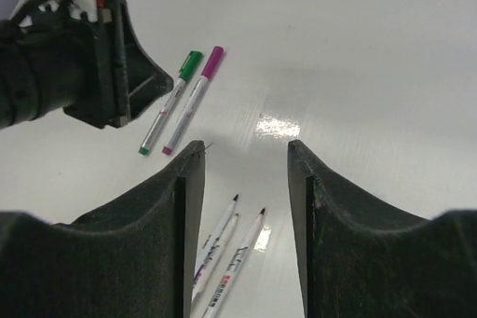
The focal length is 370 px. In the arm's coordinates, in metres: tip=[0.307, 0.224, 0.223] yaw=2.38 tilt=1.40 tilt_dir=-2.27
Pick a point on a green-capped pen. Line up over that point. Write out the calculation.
Green-capped pen: at (191, 62)
Spot straight below the gripper: (331, 232)
Gap right in the picture: about -0.144 m
Gap up in the picture: about 0.206 m
Picture right, in the arm's axes = (cos(yaw), sin(yaw)) = (cos(2.38), sin(2.38)) = (-0.724, 0.690)
Picture up, in the arm's axes = (-sin(yaw), cos(yaw)) = (-0.690, -0.724)
Move = gap right * picture right + gap up * picture up = -0.144 * (-0.724, 0.690) + 0.206 * (-0.690, -0.724) = (-0.038, -0.249) m
New position = tip + move = (0.307, 0.224) + (-0.038, -0.249) = (0.269, -0.025) m
Distance to move = sqrt((-0.038)^2 + (-0.249)^2) = 0.252 m
Lined up before the move (within 0.02 m)? 0.252 >= 0.02, so no
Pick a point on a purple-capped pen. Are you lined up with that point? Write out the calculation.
Purple-capped pen: at (216, 55)
Spot straight below the gripper: (331, 232)
Gap right in the picture: about -0.110 m
Gap up in the picture: about 0.208 m
Picture right, in the arm's axes = (cos(yaw), sin(yaw)) = (cos(2.38), sin(2.38)) = (-0.724, 0.690)
Picture up, in the arm's axes = (-sin(yaw), cos(yaw)) = (-0.690, -0.724)
Move = gap right * picture right + gap up * picture up = -0.110 * (-0.724, 0.690) + 0.208 * (-0.690, -0.724) = (-0.064, -0.226) m
New position = tip + move = (0.307, 0.224) + (-0.064, -0.226) = (0.243, -0.002) m
Distance to move = sqrt((-0.064)^2 + (-0.226)^2) = 0.235 m
Lined up (within 0.02 m)? 0.235 >= 0.02, so no
